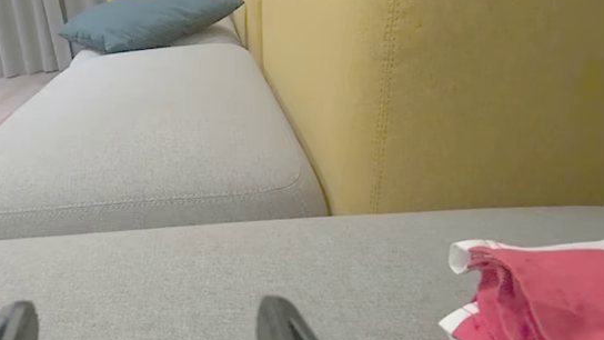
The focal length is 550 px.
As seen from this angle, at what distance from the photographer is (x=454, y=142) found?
619mm

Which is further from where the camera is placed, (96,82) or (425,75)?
(96,82)

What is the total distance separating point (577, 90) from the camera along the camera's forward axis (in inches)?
24.31

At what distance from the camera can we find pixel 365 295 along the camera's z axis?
1.220 ft

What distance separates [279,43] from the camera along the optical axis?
121.0 cm

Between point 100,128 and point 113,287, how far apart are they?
503 mm

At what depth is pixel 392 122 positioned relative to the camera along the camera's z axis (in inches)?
24.41

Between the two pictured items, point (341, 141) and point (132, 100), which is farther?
point (132, 100)

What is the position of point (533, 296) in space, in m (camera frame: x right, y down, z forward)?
(0.084, 0.048, 0.230)

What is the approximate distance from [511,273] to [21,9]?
3867 millimetres

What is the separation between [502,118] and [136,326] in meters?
0.430

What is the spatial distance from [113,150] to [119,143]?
0.021 m

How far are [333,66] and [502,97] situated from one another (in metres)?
0.197

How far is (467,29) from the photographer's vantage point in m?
0.584

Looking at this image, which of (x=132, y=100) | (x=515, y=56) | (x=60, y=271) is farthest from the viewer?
(x=132, y=100)

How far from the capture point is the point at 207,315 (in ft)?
1.116

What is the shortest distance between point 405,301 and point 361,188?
307 mm

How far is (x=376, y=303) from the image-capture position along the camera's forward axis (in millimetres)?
362

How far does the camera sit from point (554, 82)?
24.04 inches

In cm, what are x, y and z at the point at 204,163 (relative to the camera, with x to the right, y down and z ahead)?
(-12.1, -1.0, 70.8)

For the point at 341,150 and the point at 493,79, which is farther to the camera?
the point at 341,150

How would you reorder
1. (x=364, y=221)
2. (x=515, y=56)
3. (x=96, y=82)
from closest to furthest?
1. (x=364, y=221)
2. (x=515, y=56)
3. (x=96, y=82)

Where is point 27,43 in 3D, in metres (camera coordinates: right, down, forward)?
(-1.798, -0.878, 3.518)
